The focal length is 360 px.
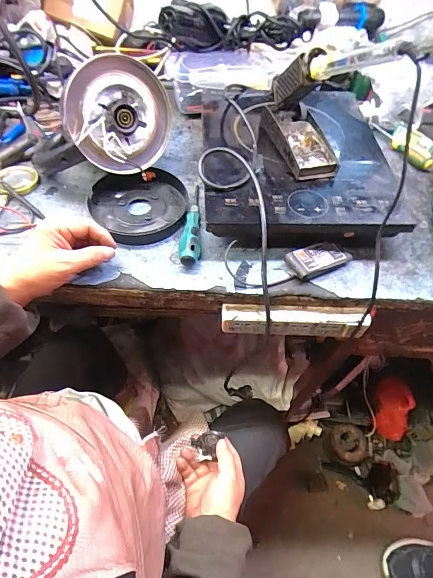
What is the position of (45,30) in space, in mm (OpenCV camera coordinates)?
(-333, -500, 709)

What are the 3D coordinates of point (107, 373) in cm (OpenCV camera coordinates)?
(-29.0, 22.5, 95.8)

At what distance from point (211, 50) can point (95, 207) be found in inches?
17.20

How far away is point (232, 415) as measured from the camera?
701mm

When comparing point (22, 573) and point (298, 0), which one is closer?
point (22, 573)

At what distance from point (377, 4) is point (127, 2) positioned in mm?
602

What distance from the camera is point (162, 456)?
24.70 inches

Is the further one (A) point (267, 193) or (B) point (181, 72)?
(B) point (181, 72)

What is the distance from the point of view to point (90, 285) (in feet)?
1.652

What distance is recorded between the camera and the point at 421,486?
106.2cm

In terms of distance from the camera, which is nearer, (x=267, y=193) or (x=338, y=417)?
(x=267, y=193)

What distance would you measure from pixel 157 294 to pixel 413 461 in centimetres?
107.8

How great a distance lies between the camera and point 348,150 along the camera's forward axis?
637 millimetres

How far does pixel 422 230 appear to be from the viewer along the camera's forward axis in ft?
1.997

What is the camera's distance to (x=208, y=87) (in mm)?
711

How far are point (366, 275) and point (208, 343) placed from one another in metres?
0.546

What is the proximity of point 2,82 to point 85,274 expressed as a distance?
48.0 cm

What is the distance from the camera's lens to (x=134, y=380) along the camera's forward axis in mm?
1174

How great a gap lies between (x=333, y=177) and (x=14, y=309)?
48.6 centimetres

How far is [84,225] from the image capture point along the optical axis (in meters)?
0.463

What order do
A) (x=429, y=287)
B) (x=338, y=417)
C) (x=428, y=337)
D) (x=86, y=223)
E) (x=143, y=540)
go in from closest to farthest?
(x=143, y=540)
(x=86, y=223)
(x=429, y=287)
(x=428, y=337)
(x=338, y=417)

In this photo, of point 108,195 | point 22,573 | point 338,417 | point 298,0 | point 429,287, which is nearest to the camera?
point 22,573

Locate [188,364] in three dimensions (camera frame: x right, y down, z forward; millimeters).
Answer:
(-82, 222, 1059)
